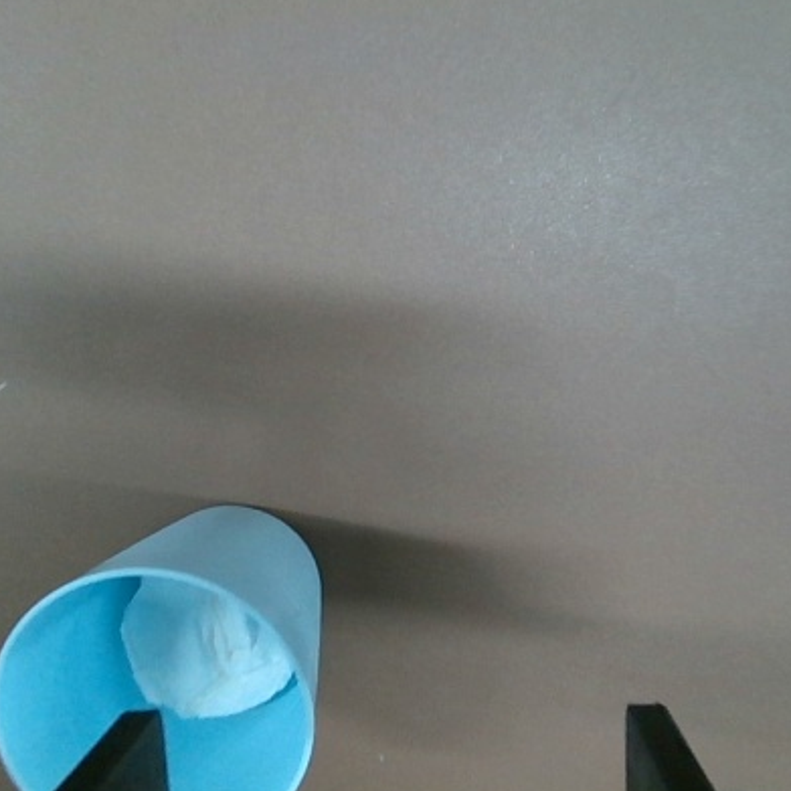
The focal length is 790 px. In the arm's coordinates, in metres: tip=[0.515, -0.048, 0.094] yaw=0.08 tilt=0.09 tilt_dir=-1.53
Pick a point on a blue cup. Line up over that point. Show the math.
Blue cup: at (61, 680)
Spot straight below the gripper: (415, 553)
Offset right in the image ≈ -0.096 m
Offset up in the image ≈ -0.018 m
Image right, in the arm's axes = (cos(yaw), sin(yaw)) = (cos(0.08), sin(0.08)) = (0.997, 0.080)
Image up, in the arm's axes = (-sin(yaw), cos(yaw)) = (-0.080, 0.997)
Move = offset right · image right + offset up · image up = -0.096 · (0.997, 0.080) + (-0.018) · (-0.080, 0.997) = (-0.094, -0.026) m
Target = tip + move = (0.515, -0.048) + (-0.094, -0.026) = (0.421, -0.074) m
Distance to move = √((-0.094)² + (-0.026)²) = 0.098 m
Lined up to begin with (within 0.02 m)? 0.098 ≥ 0.02, so no
